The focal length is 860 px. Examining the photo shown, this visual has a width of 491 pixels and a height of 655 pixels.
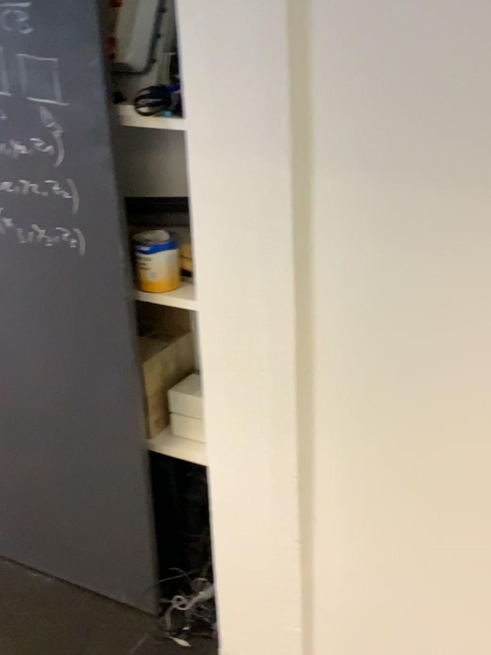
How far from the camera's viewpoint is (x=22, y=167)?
193 cm

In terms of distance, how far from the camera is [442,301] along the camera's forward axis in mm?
1476

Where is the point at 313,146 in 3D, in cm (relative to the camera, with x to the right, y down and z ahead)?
(12, -32, 150)

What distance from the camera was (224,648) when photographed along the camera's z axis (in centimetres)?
206

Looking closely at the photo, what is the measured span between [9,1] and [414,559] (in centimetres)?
140

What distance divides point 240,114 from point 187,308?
67 centimetres

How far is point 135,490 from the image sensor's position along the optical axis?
2127 mm

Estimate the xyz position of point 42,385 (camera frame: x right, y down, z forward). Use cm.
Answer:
(-50, 14, 216)

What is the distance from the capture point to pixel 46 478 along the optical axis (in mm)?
2289

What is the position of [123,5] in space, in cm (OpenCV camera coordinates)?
(-26, -68, 180)

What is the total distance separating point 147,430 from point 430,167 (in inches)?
40.9

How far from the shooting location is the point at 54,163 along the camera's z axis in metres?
1.87

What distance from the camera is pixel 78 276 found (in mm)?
1955

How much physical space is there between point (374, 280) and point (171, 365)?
0.73m

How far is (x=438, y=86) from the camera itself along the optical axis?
52.9 inches

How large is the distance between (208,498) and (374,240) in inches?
29.6

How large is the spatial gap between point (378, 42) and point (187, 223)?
690 mm

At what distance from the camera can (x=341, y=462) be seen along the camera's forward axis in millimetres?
1717
